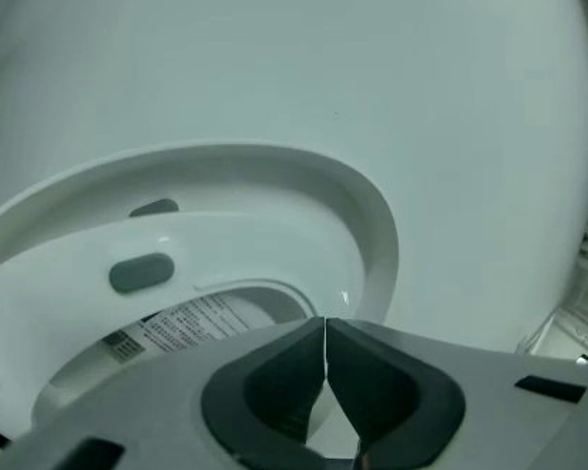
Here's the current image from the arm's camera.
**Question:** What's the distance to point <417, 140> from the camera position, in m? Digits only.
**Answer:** 0.211

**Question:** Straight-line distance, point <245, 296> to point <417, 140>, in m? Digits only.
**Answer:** 0.260

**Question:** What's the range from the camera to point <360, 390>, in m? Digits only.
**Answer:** 0.080

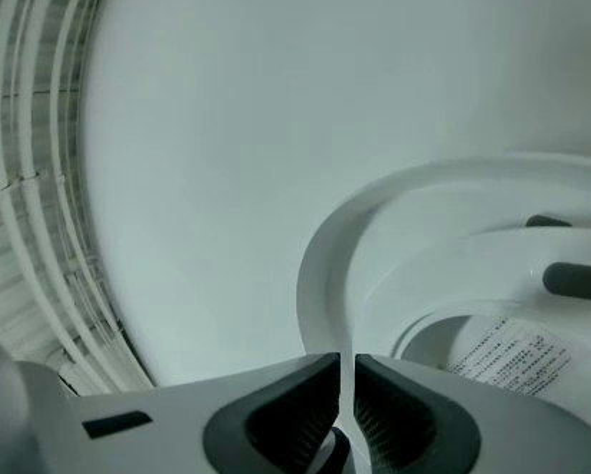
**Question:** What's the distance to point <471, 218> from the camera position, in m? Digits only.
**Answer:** 0.127

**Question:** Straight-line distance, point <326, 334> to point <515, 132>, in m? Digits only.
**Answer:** 0.273

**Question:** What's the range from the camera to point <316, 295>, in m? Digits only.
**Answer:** 0.225

